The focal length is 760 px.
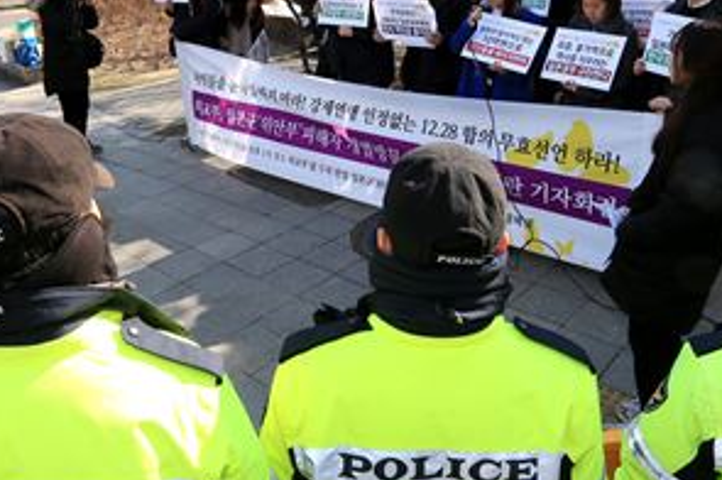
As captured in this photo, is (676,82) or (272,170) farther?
(272,170)

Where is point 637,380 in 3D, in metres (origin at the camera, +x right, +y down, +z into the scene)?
(1.31, 0.65, 3.74)

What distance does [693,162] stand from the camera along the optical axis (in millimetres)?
2919

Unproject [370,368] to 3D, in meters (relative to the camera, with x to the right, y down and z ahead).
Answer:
(0.02, 0.25, 1.53)

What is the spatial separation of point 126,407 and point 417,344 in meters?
0.56

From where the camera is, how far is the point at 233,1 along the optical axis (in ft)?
25.4

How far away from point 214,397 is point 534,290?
390 centimetres

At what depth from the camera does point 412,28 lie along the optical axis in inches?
244

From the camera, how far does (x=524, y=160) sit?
521 cm

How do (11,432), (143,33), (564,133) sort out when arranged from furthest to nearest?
(143,33)
(564,133)
(11,432)

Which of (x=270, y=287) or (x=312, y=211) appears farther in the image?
(x=312, y=211)

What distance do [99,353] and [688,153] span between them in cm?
241

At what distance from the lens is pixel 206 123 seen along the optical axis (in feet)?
24.8

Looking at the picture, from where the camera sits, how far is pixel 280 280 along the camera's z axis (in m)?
5.27

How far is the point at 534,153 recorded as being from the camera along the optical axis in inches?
202

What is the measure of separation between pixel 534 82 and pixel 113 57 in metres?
9.74

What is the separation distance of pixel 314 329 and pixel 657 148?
6.54 feet

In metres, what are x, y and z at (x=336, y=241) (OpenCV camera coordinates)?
(-0.20, -0.01, 5.86)

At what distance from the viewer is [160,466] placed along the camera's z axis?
135 centimetres

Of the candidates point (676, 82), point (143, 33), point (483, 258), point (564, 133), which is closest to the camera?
point (483, 258)

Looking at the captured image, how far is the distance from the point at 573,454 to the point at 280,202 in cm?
514

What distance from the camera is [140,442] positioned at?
133 cm

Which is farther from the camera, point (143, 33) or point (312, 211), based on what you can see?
point (143, 33)
